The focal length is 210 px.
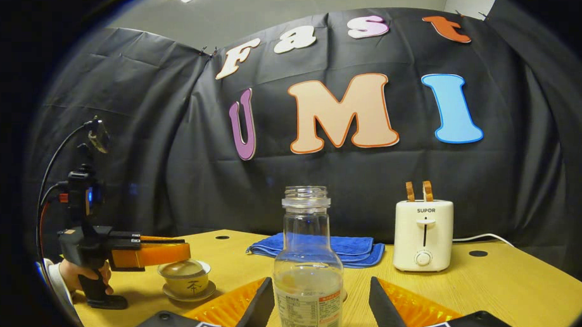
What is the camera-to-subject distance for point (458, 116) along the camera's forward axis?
45.5 cm

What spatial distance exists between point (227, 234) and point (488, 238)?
100.9 centimetres

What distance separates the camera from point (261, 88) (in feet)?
3.002

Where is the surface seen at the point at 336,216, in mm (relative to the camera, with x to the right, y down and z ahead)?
(147, 195, 627)

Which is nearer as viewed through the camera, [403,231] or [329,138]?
[403,231]

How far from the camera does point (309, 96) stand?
0.743m

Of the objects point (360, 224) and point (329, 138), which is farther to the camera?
point (329, 138)

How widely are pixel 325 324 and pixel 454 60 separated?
890 millimetres

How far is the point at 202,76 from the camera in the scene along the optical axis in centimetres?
131.5

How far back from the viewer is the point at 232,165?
0.953 m

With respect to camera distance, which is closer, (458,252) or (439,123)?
(458,252)

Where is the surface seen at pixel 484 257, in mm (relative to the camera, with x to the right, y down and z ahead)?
(460, 238, 268)

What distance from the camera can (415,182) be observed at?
51.0cm

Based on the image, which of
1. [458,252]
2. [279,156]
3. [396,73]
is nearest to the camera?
[458,252]

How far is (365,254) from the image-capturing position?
0.416 metres

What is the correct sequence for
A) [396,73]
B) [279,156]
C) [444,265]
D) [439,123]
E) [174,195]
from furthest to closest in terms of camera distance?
[174,195] > [279,156] > [396,73] > [439,123] > [444,265]

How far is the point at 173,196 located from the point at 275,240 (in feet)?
2.965

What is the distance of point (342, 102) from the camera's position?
2.183 ft

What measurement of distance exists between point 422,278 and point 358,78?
713 millimetres

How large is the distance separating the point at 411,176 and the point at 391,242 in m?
0.247

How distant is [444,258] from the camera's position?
26.6cm

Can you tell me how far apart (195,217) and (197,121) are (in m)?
0.663

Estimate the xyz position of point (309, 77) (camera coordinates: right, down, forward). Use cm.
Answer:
(5.9, -40.5, 77.1)
